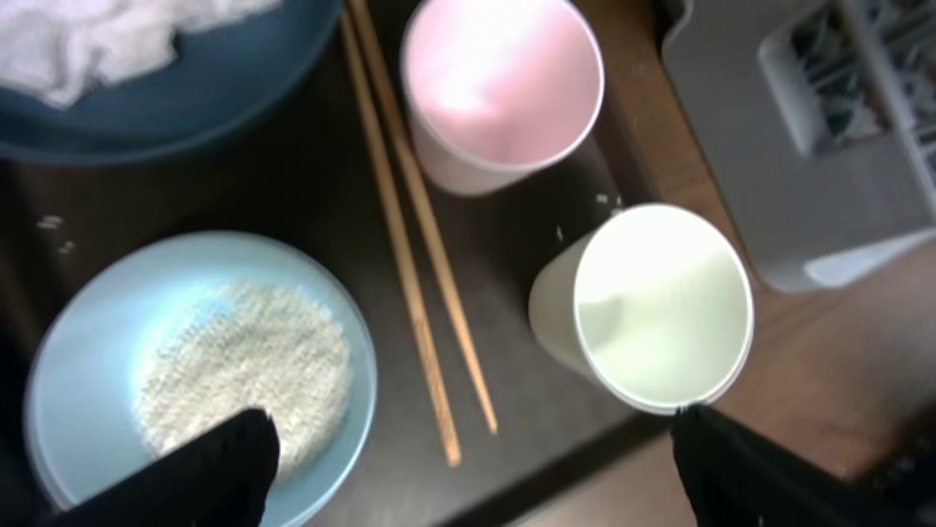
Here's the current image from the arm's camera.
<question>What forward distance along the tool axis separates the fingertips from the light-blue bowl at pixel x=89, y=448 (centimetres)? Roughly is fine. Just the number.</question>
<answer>6</answer>
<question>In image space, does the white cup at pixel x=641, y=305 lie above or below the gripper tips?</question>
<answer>above</answer>
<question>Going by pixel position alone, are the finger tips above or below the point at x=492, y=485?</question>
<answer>above</answer>
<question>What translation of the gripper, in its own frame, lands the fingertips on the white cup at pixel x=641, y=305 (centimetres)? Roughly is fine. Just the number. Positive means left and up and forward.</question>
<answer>[-8, -5, 13]</answer>
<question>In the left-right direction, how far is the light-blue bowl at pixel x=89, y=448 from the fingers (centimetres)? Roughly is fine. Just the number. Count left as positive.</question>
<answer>15</answer>
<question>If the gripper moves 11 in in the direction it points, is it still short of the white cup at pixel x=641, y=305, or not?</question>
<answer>no</answer>
